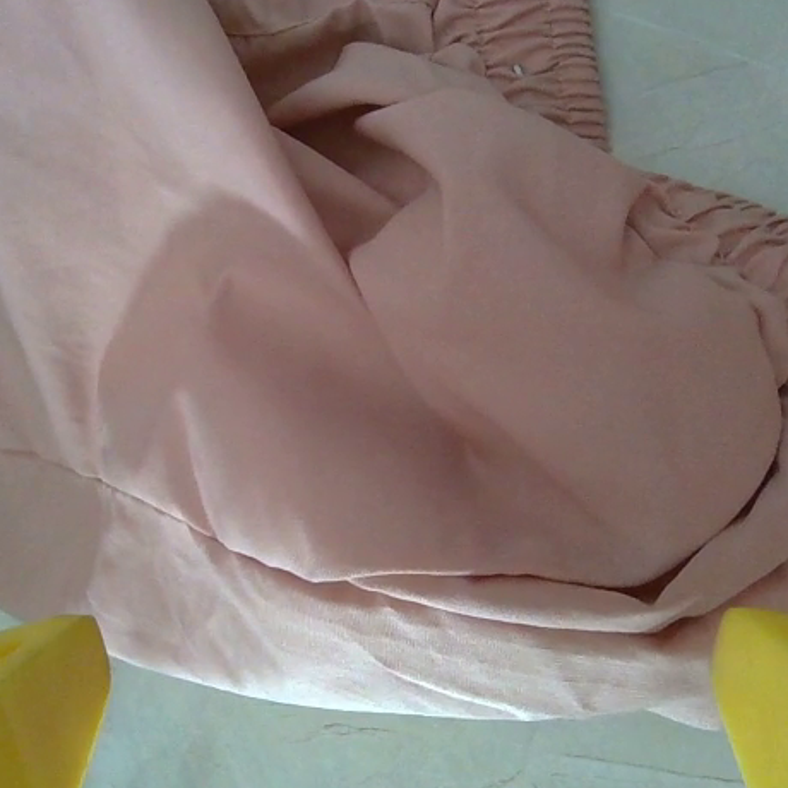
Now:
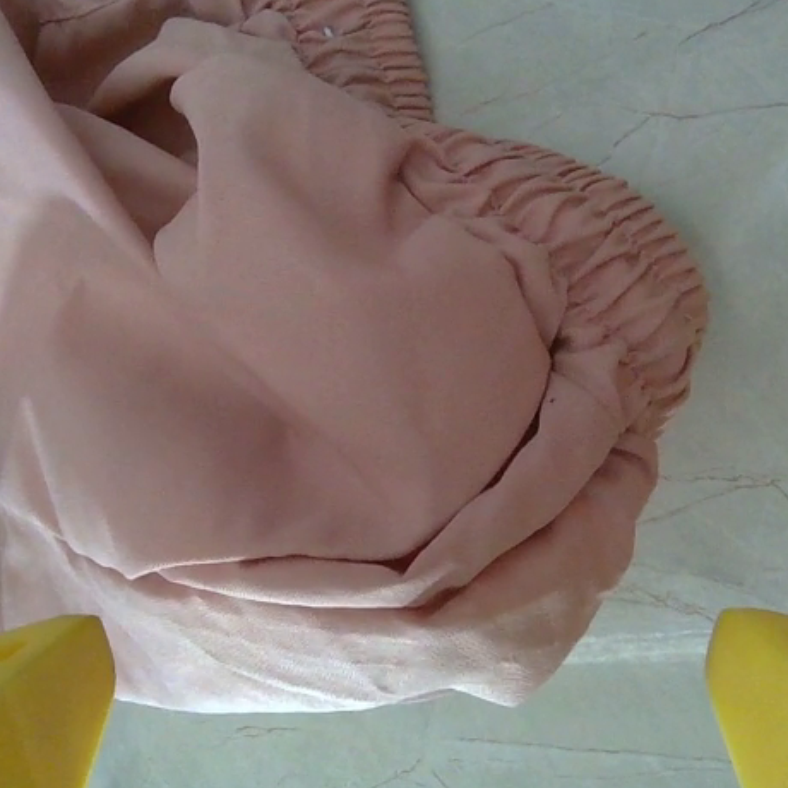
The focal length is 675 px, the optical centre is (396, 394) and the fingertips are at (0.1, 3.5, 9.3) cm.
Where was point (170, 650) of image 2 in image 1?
[324, 653]
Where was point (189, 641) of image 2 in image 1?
[359, 647]
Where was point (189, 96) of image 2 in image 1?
[412, 125]
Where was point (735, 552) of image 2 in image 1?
out of view
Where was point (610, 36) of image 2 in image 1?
out of view
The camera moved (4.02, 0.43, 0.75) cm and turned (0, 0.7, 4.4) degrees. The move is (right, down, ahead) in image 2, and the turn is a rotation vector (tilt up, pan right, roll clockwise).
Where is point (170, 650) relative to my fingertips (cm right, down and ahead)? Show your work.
Same point in image 1: (324, 653)
Lens distortion: small
Without the rotation = (324, 653) rotated by (0, -0.7, -4.4) degrees = (336, 658)
Disparity in x = 336 − 170 = 166 px
Pixels from centre = 336 − 396 = -60 px
Depth = (focal length × move right − pixels from centre × move ahead) / disparity = (675 × 4.02 − (-60) × 0.75) / 166 = (2713.5 − (-45)) / 166 = 2758.5 / 166 = 16.6 cm
Right of the camera = (x − centre x) × depth / focal length = (170 − 396) × 16.6 / 675 = -5.6 cm
Down from the camera = (y − centre y) × depth / focal length = (650 − 394) × 16.6 / 675 = 6.3 cm
Offset = (right, down, depth) − fingertips = (-5.6, 6.3, 16.6) − (0.1, 3.5, 9.3) = (-5.7, 2.8, 7.3) cm
Would closing now pinch that exact spot? no
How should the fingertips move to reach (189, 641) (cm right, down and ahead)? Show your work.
Same point in image 1: (359, 647)
Lens distortion: small
Without the rotation = (359, 647) rotated by (0, -0.7, -4.4) degrees = (370, 650)
Disparity in x = 370 − 189 = 181 px
Pixels from centre = 370 − 396 = -26 px
Depth = (focal length × move right − pixels from centre × move ahead) / disparity = (675 × 4.02 − (-26) × 0.75) / 181 = (2713.5 − (-19.5)) / 181 = 2733 / 181 = 15.1 cm
Right of the camera = (x − centre x) × depth / focal length = (189 − 396) × 15.1 / 675 = -4.6 cm
Down from the camera = (y − centre y) × depth / focal length = (641 − 394) × 15.1 / 675 = 5.5 cm
Offset = (right, down, depth) − fingertips = (-4.6, 5.5, 15.1) − (0.1, 3.5, 9.3) = (-4.7, 2.0, 5.8) cm
Would closing now pinch that exact spot? no
